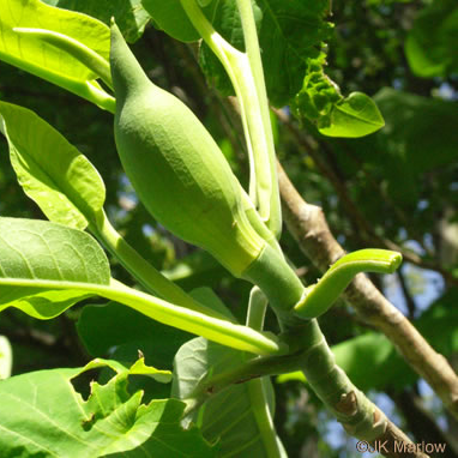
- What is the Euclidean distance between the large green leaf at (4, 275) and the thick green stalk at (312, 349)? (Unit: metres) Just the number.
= 0.101
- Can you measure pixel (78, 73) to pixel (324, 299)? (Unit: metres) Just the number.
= 0.121
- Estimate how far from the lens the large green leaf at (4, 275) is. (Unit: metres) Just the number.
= 0.347
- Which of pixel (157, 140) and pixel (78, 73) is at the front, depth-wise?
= pixel (157, 140)
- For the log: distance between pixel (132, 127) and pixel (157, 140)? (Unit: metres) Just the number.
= 0.009
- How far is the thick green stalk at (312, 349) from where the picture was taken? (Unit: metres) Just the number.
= 0.352
